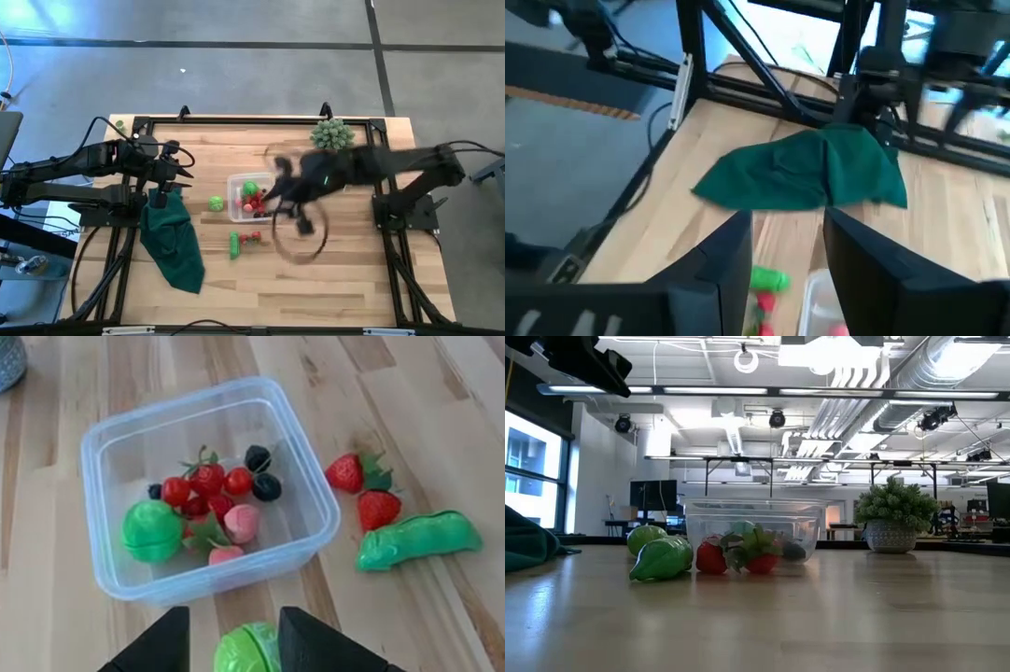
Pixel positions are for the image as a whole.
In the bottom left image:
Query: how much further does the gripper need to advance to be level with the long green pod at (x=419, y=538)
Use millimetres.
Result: 212 mm.
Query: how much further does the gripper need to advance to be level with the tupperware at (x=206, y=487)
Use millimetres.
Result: 276 mm.
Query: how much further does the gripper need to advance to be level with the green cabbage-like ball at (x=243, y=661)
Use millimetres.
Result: 152 mm.
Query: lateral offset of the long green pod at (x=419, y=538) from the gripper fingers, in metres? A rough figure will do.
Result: Right by 0.15 m.
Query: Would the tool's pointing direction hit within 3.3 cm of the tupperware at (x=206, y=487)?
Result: Yep.
